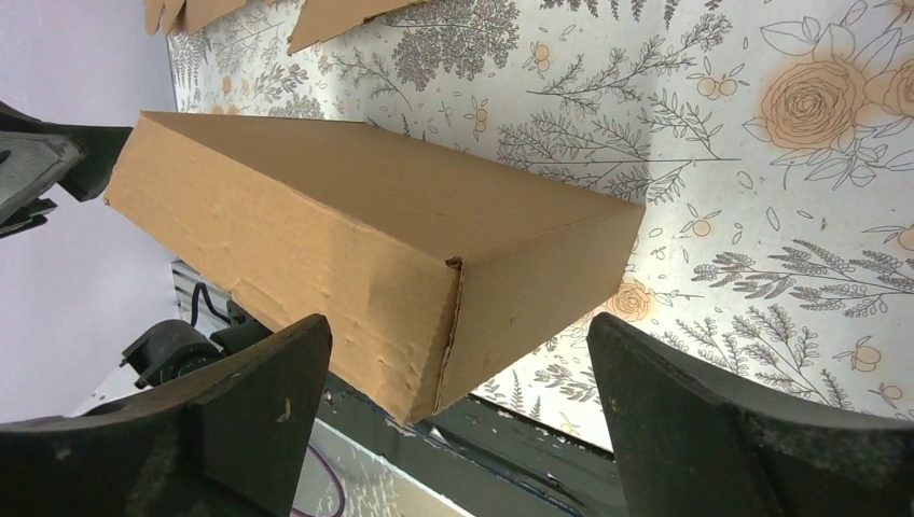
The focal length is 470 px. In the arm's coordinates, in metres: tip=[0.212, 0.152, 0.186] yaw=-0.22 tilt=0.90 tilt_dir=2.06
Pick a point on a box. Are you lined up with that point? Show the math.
Box: pixel (452, 255)
Where the gripper would land if lowered straight down: (477, 313)
Error right in the image ≈ -0.005 m
Error up in the image ≈ 0.020 m
Image right, in the arm's axes = (cos(yaw), sin(yaw)) = (cos(-0.22), sin(-0.22)) = (0.976, -0.218)
Image up, in the arm's axes = (-sin(yaw), cos(yaw)) = (0.218, 0.976)
Move = error right * image right + error up * image up = -0.005 * (0.976, -0.218) + 0.020 * (0.218, 0.976) = (-0.001, 0.021) m
New position = tip + move = (0.212, 0.152) + (-0.001, 0.021) = (0.211, 0.173) m
Length of the move = sqrt((-0.001)^2 + 0.021^2) = 0.021 m
Lined up (within 0.02 m)? 0.021 >= 0.02, so no
